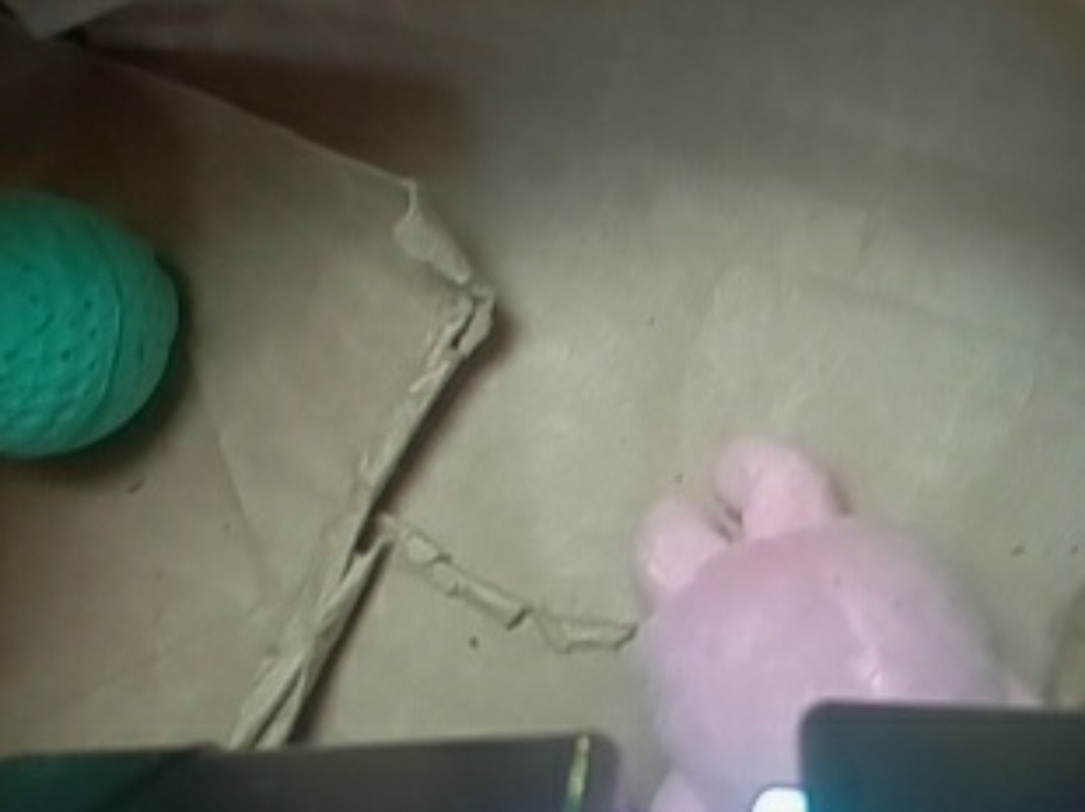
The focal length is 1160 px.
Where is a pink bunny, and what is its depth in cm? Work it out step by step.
Position in the image: (796, 607)
Opposite edges: (656, 711), (916, 546)
Size in pixels = √((916 − 656)² + (711 − 546)²) = 308 px
Real size ≈ 3.9 cm
Distance = focal length × real size / size in pixels = 1160 × 3.9 / 308 = 14.7 cm
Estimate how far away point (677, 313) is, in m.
0.178
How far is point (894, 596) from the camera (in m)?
0.138
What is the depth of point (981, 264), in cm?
16.9
